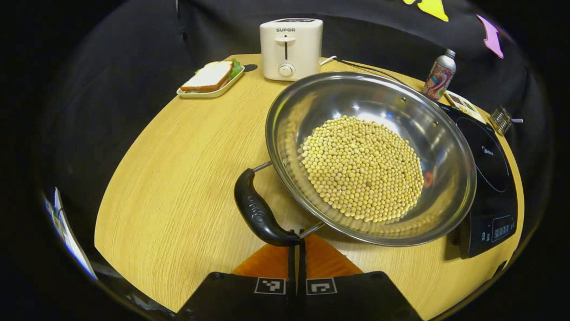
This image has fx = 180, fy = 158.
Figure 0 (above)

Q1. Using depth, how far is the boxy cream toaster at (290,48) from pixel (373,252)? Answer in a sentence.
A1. Between the boxy cream toaster at (290,48) and pixel (373,252), the distance is 382 mm.

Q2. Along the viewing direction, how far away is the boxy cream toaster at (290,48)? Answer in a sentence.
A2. The distance between the camera and the boxy cream toaster at (290,48) comes out to 261 mm.

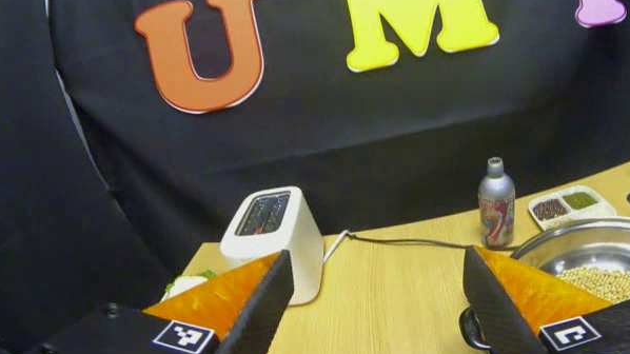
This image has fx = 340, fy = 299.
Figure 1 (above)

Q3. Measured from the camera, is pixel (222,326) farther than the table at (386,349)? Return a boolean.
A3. false

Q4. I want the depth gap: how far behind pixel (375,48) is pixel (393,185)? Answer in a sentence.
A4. With pixel (375,48) set to zero depth, pixel (393,185) sits at 110 mm.

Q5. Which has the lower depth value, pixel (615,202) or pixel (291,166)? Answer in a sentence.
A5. Of pixel (615,202) and pixel (291,166), the one in front from the camera's view is pixel (615,202).

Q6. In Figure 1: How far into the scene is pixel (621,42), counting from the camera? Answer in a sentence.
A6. From where the picture was taken, pixel (621,42) is about 490 mm away.

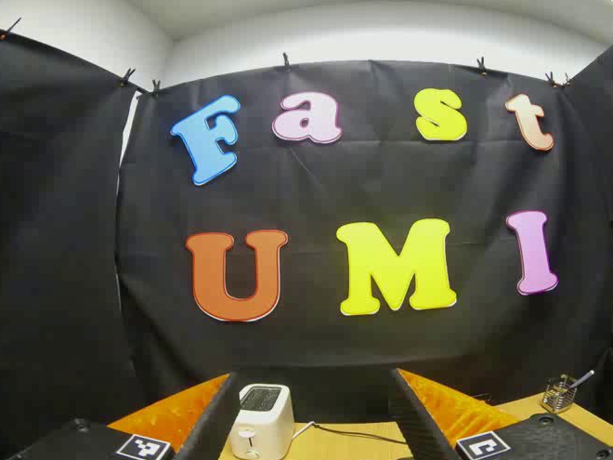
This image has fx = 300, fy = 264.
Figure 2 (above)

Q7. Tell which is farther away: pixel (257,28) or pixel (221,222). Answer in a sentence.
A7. Of pixel (257,28) and pixel (221,222), the camera is farther from pixel (257,28).

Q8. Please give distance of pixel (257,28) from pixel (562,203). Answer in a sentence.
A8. Between pixel (257,28) and pixel (562,203), the distance is 1617 mm.

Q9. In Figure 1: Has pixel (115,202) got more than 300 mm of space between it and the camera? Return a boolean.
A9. true

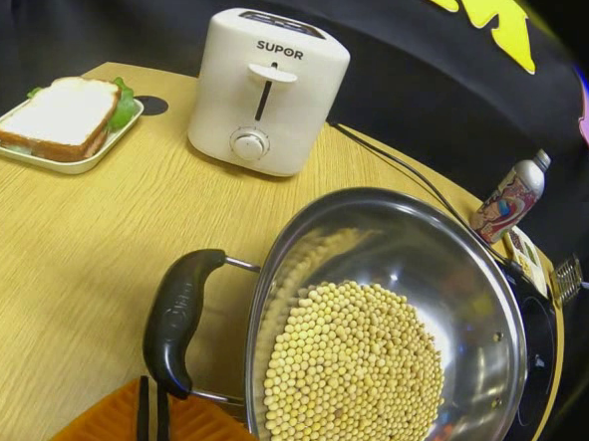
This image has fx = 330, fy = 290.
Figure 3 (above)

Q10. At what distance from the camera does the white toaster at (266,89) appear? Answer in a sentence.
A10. The estimated depth of the white toaster at (266,89) from the camera is 232 mm.

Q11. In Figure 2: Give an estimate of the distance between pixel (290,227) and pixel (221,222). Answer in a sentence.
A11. The distance of pixel (290,227) from pixel (221,222) is about 204 mm.

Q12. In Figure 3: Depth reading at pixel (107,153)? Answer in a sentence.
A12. The camera is separated from pixel (107,153) by 241 mm.

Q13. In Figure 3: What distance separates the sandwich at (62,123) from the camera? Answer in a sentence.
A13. The sandwich at (62,123) has a depth from the camera of 201 mm.

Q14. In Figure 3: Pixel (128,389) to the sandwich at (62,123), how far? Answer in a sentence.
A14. The straight-line distance between pixel (128,389) and the sandwich at (62,123) is 237 mm.

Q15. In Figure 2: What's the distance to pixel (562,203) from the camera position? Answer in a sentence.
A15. The estimated depth of pixel (562,203) from the camera is 700 mm.

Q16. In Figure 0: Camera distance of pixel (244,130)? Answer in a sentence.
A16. Pixel (244,130) is at a depth of 258 mm.

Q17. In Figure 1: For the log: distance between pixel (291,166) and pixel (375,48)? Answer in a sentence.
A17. The vector from pixel (291,166) to pixel (375,48) has a length of 337 mm.

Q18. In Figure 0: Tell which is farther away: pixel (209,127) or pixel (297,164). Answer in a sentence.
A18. Comparing pixel (209,127) with pixel (297,164), the object at greater depth is pixel (209,127).

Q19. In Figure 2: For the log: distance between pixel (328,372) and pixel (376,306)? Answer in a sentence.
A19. As the crow flies, pixel (328,372) to pixel (376,306) is 247 mm.

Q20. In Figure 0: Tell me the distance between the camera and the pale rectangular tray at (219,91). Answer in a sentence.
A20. Looking through the camera, the pale rectangular tray at (219,91) is about 304 mm away.

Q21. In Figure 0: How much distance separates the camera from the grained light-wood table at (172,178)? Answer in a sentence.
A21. Along the camera's viewing axis, the grained light-wood table at (172,178) is 208 mm out.

